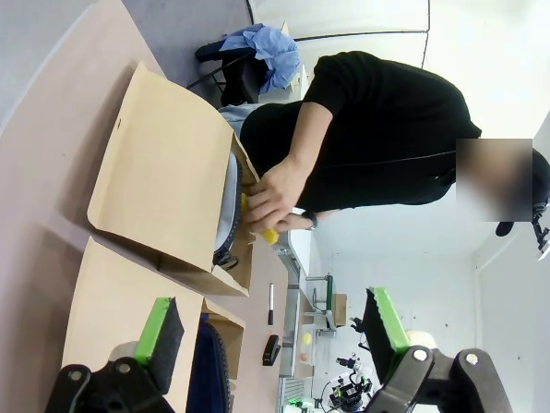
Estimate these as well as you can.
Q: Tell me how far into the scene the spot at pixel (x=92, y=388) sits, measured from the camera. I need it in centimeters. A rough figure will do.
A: 8 centimeters.
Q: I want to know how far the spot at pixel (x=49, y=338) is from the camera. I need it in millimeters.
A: 256 millimeters.
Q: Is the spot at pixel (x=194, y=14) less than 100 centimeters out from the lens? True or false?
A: False.
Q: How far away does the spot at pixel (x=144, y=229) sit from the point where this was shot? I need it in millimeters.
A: 362 millimeters.
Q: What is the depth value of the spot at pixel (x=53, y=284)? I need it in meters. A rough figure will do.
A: 0.27 meters.
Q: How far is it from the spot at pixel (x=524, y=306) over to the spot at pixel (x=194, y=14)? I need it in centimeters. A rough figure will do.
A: 419 centimeters.
